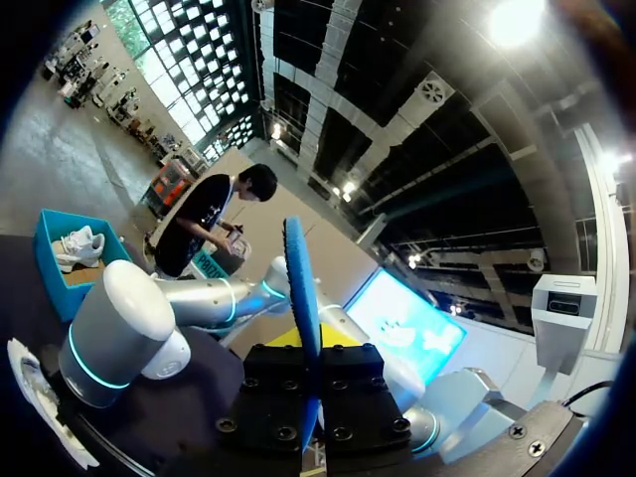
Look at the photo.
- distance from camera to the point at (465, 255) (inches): 223.4
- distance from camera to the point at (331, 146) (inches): 262.9
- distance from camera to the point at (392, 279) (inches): 70.9
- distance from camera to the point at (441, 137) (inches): 149.6
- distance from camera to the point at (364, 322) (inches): 68.6
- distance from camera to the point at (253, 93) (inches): 270.9
